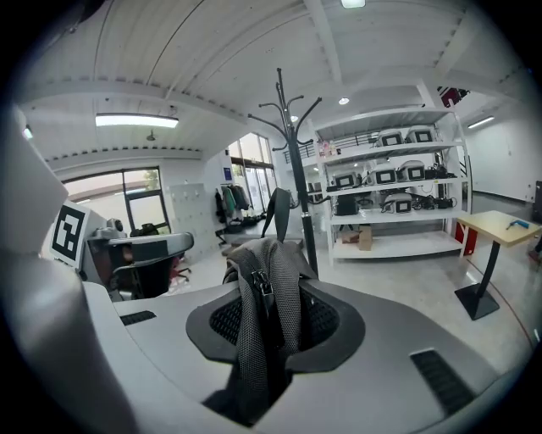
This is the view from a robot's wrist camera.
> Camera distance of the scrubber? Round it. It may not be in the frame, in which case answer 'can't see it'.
can't see it
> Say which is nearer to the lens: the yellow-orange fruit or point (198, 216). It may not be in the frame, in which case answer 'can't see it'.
can't see it
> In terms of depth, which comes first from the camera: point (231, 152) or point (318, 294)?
point (318, 294)
